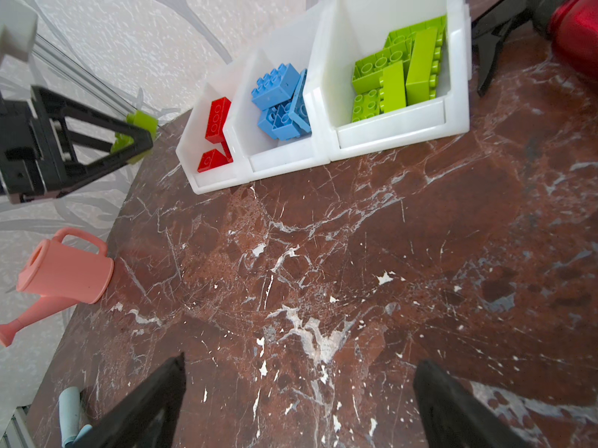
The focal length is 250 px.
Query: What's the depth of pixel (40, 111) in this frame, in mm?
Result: Estimated at 169 mm.
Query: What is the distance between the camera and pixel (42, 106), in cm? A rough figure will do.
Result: Close to 17 cm.
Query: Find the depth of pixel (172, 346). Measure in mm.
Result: It's about 333 mm away.
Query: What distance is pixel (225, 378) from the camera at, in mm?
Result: I'd say 264 mm.
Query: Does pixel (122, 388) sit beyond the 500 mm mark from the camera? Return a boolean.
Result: False
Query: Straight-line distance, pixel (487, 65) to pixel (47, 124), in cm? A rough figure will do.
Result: I'd say 35 cm.
